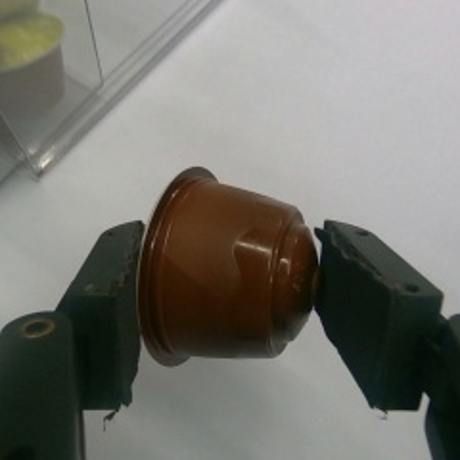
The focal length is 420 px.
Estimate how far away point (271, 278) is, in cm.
8.5
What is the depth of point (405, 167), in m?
0.21
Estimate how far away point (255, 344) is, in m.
0.09
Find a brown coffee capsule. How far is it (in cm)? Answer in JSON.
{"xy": [227, 278], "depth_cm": 8.7}
